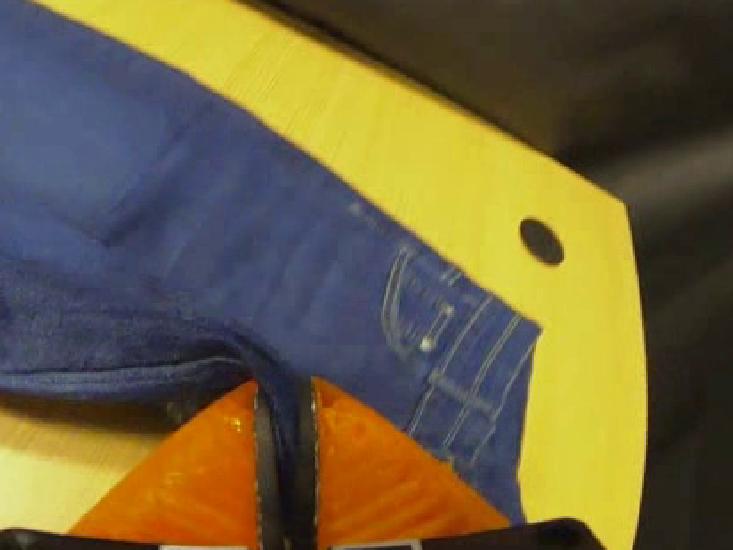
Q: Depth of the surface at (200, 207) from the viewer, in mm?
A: 316 mm, roughly.
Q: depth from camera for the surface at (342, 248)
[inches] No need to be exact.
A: About 14 in from the camera.
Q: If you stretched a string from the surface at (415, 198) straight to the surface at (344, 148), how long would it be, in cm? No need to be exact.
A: About 7 cm, straight-line.
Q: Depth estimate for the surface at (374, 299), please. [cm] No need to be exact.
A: Around 35 cm.
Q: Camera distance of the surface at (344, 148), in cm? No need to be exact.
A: It's about 42 cm away.
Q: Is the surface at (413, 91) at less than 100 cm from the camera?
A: yes
